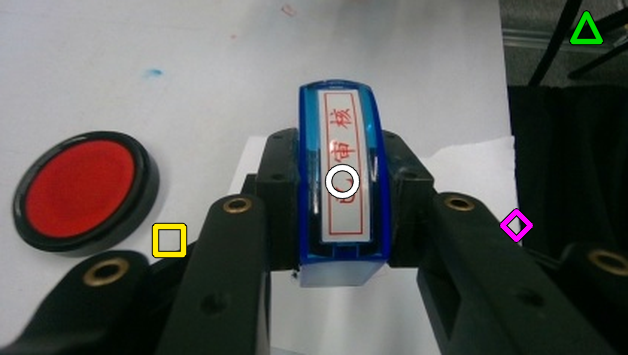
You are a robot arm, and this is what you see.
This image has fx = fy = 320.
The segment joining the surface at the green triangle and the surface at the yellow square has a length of 58 in.
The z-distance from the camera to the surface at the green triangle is 43 in.
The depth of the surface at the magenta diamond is 6 in.
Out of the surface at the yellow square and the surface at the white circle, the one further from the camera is the surface at the yellow square.
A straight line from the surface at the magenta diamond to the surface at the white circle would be 4 in long.
